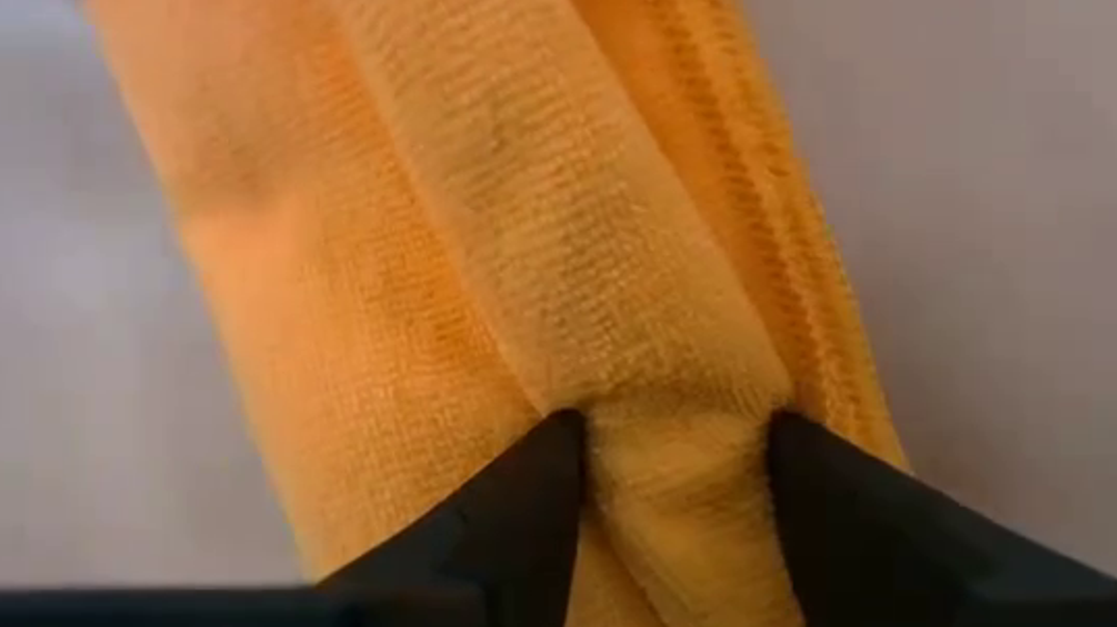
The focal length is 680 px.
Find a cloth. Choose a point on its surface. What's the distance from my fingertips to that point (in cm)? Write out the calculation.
Where the fingertips would meet: at (694, 448), depth ≈ 10.9 cm
Cloth: at (505, 237), depth ≈ 10.6 cm
Ahead = object depth - fingertip depth = 10.6 - 10.9 = -0.3 cm
Right of the fingertips ≈ -3.0 cm
Down from the fingertips ≈ -3.3 cm
Straight-line distance = √(ahead² + right² + down²) = √((-0.3)² + (-3.0)² + (-3.3)²) = 4.5 cm
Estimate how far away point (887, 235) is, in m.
0.11
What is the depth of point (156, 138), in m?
0.14
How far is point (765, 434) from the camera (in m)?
0.10
